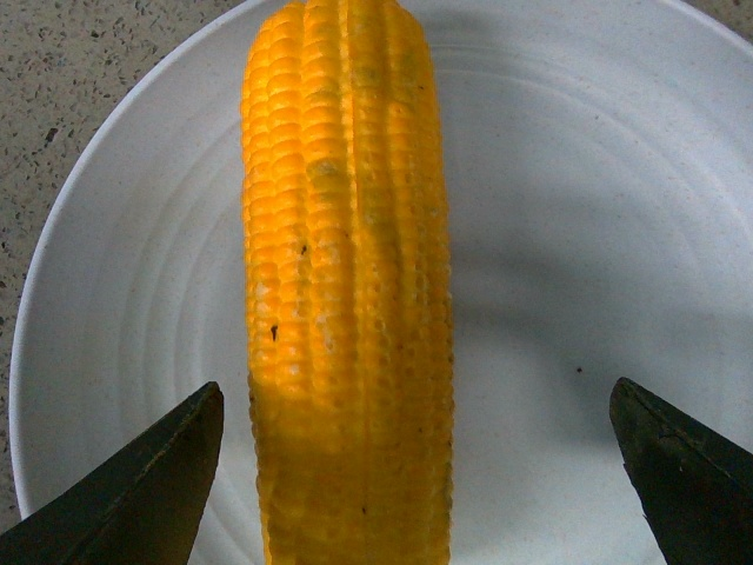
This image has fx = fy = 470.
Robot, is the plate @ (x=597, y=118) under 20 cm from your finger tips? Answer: Yep
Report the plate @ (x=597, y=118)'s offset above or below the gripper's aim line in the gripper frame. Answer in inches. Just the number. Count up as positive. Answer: 1.8
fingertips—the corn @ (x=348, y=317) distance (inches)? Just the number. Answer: 1.0
